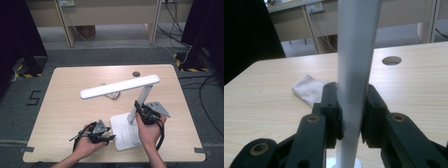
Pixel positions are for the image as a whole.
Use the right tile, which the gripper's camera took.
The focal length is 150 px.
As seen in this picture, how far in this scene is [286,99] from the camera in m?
0.376

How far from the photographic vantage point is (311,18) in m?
1.633

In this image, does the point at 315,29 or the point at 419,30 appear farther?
the point at 419,30

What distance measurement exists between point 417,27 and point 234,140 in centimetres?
247.4

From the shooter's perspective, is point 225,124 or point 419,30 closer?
point 225,124

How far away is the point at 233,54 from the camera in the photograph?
101.5 centimetres

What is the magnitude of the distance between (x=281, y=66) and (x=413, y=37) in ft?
6.313

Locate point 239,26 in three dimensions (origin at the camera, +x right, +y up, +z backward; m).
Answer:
(-0.679, 0.405, -1.044)

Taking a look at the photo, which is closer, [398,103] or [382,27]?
[398,103]

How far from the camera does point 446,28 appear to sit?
6.179 feet

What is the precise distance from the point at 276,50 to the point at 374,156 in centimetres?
126.6

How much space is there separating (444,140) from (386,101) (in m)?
0.110

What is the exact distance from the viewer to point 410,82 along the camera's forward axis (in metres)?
0.329

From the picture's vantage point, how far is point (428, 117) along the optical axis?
0.251 m

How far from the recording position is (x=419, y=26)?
6.182 ft

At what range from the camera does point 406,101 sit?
28.9cm

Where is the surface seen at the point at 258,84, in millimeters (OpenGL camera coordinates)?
(-247, -1, -475)
